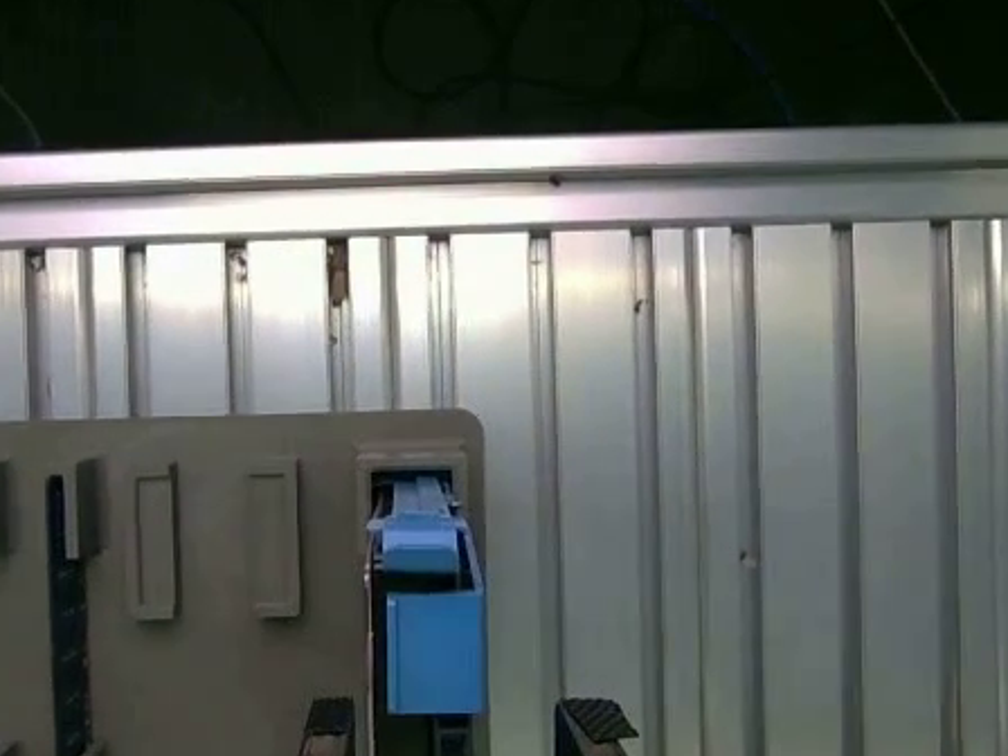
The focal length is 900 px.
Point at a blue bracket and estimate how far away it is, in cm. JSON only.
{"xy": [421, 543], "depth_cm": 19.0}
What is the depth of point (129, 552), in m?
0.334
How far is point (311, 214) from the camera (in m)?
0.351
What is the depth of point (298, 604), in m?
0.332
